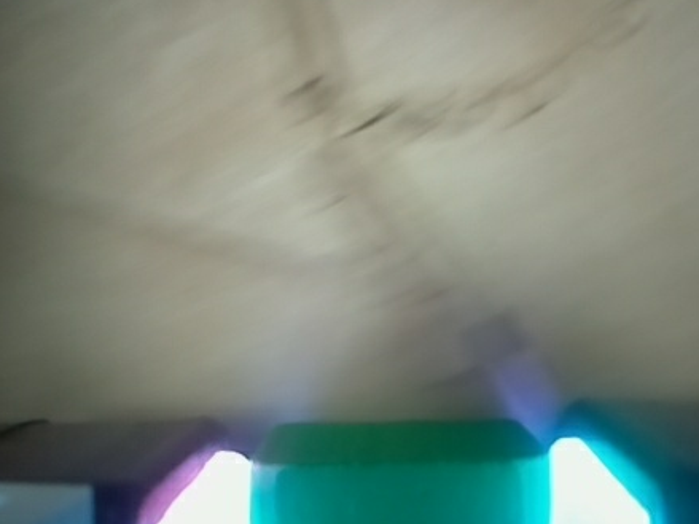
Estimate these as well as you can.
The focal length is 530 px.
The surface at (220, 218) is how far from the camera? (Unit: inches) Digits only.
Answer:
3.0
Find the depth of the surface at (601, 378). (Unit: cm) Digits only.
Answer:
7.0
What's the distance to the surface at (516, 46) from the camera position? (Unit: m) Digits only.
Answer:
0.071
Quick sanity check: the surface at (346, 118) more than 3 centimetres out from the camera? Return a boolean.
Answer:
True
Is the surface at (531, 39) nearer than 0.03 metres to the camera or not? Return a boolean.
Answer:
False
